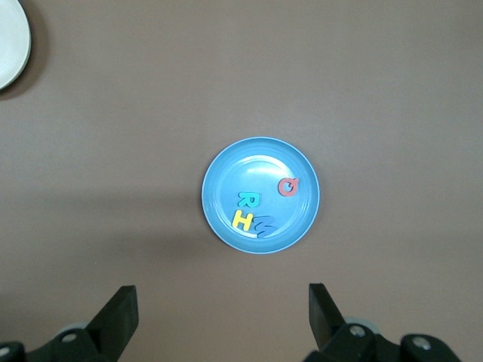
Width-wise, the blue plate at pixel (260, 192) comes in at 19.8 centimeters.
The depth at the blue plate at pixel (260, 192) is 50.7 centimeters.
